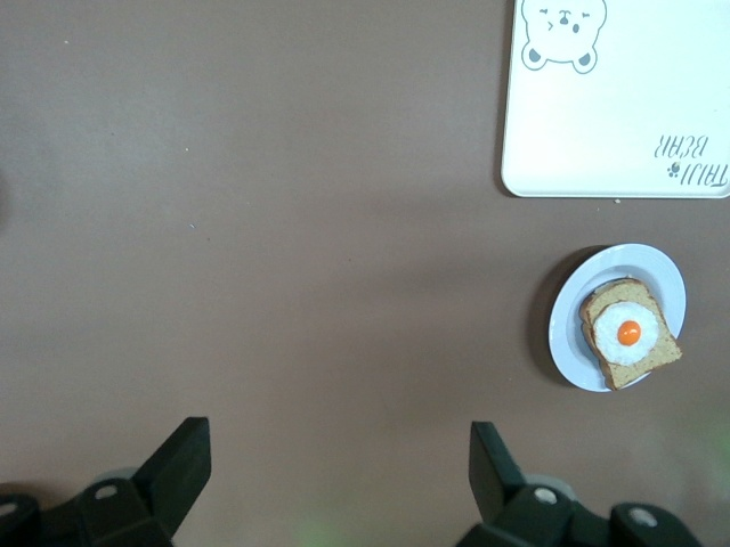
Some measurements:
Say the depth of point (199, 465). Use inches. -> 5.7 in
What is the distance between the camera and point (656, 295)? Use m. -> 0.634 m
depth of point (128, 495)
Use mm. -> 105 mm
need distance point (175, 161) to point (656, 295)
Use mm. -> 666 mm
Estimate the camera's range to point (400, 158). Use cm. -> 53.8 cm
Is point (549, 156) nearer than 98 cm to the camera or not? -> yes
